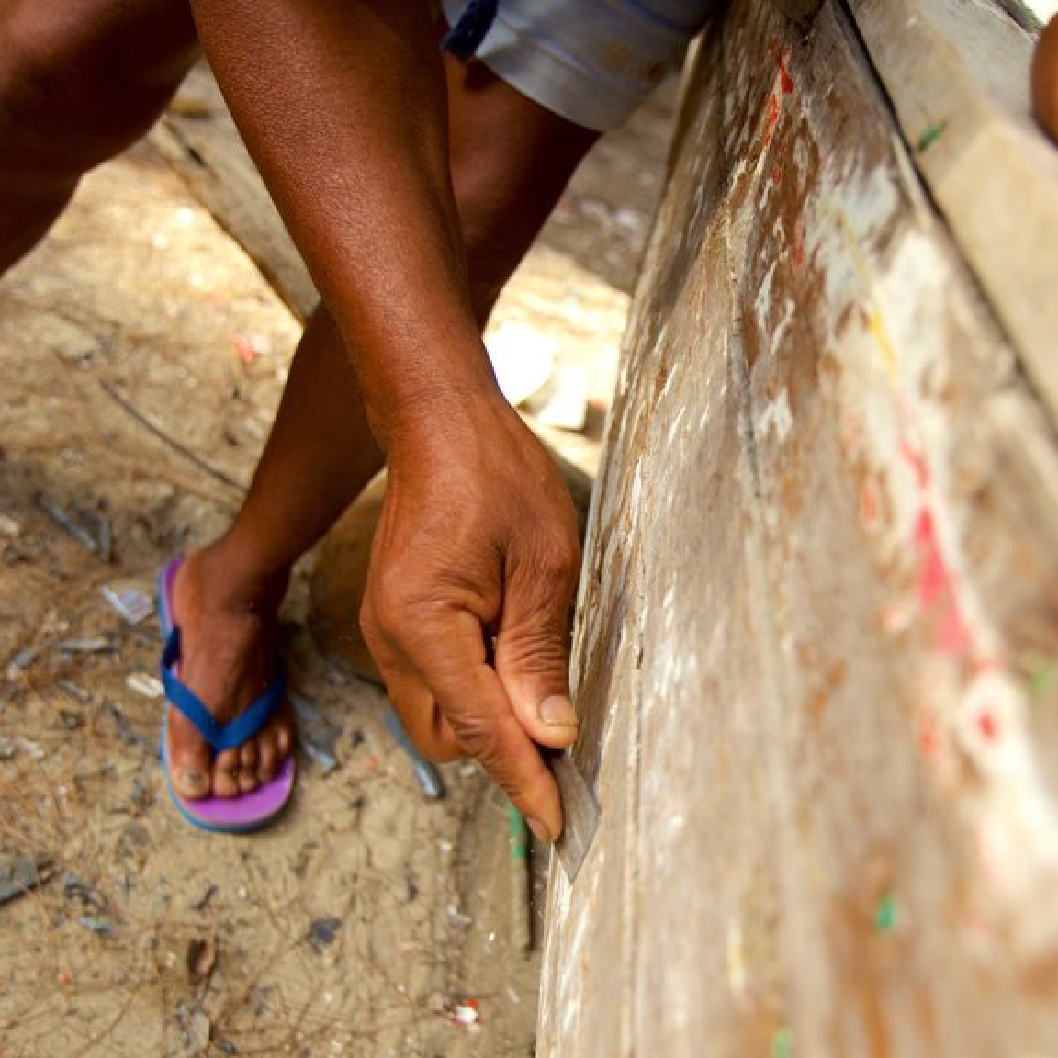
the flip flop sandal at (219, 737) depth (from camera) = 0.876 m
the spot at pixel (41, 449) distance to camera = 1.028 m
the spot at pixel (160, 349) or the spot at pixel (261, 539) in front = The spot at pixel (261, 539)
